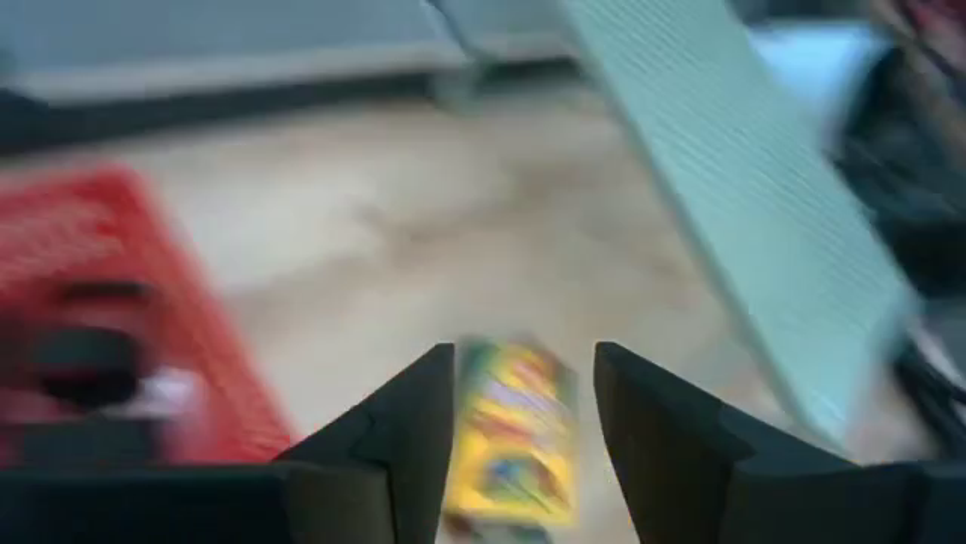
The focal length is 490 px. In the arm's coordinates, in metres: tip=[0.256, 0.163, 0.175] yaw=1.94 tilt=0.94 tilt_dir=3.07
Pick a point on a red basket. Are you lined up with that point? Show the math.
Red basket: at (82, 225)
Where the gripper would land if lowered vertically: (328, 455)
Offset right in the image ≈ -0.124 m
Offset up in the image ≈ 0.080 m
Image right, in the arm's axes = (cos(yaw), sin(yaw)) = (cos(1.94), sin(1.94)) = (-0.361, 0.933)
Image up, in the arm's axes = (-sin(yaw), cos(yaw)) = (-0.933, -0.361)
Move = offset right · image right + offset up · image up = -0.124 · (-0.361, 0.933) + 0.080 · (-0.933, -0.361) = (-0.030, -0.145) m
Target = tip + move = (0.256, 0.163) + (-0.030, -0.145) = (0.226, 0.018) m
Length of the move = √((-0.030)² + (-0.145)²) = 0.148 m
Lined up (within 0.02 m)? 0.148 ≥ 0.02, so no
